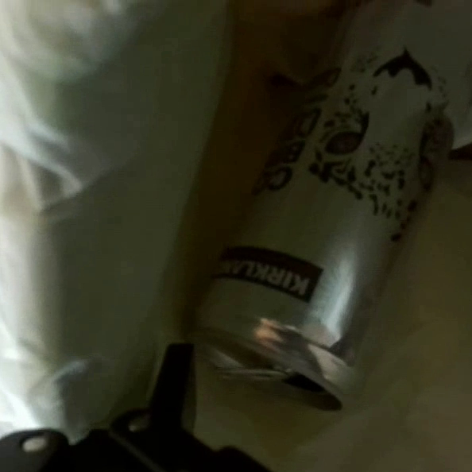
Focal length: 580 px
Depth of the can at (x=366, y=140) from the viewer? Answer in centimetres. 17.6 centimetres
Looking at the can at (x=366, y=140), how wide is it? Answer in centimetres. 4.8 centimetres
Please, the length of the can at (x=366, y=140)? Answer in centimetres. 12.1 centimetres
